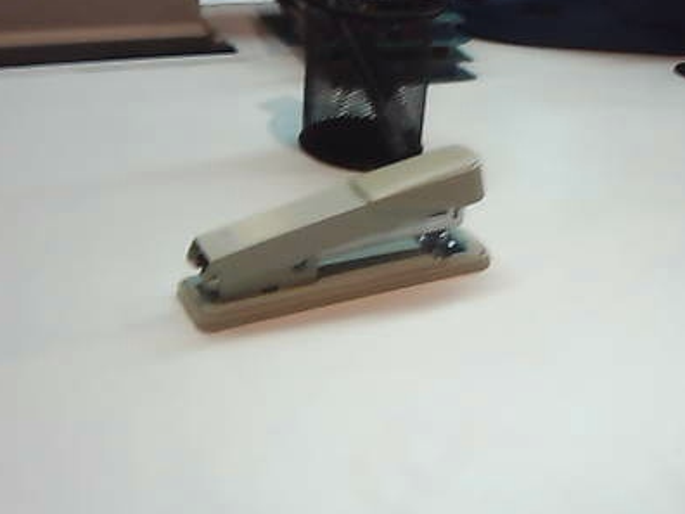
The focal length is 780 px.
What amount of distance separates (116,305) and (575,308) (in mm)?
218

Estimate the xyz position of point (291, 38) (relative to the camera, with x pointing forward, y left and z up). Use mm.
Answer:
(713, 44, 192)

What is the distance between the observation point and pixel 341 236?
36.5cm

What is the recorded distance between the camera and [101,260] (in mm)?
397

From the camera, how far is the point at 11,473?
28.0cm

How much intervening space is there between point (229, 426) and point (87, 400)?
5.6cm

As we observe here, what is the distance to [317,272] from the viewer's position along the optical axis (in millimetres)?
379

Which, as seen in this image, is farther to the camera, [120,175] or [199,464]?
[120,175]

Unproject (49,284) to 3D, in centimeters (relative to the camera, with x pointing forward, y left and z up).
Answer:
(37.7, 13.4, -1.3)

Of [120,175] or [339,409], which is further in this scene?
[120,175]

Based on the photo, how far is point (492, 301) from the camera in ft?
1.259

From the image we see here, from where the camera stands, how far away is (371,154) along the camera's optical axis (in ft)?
1.639

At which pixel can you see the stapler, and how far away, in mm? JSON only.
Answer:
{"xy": [332, 236], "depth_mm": 363}

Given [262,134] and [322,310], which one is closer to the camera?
[322,310]

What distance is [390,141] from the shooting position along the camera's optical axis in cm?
50.1

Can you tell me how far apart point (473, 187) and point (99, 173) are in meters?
0.223

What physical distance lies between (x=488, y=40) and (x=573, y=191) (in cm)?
31.5

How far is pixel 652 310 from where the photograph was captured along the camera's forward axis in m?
0.385
